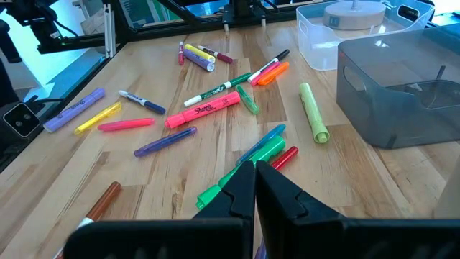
In a pixel editor, which arrow, right or left, would you hold to drag a marker placed on the purple marker at [56, 122] over to the green marker at [241, 78]? Right
If the arm slides the blue marker at [144, 103] to the right in the image, does that move it away from or toward the purple marker at [56, 122]? Away from
Sweeping a ruler's edge top-to-bottom across the picture, which object does it meet first, the pink marker at [176, 119] or the green marker at [241, 78]? The green marker
In a vertically flipped version of this photo, is the blue marker at [144, 103] on the right or left? Left
Would a sideways shift to the camera's right take the gripper away from or toward the pink marker at [176, 119]? Away from
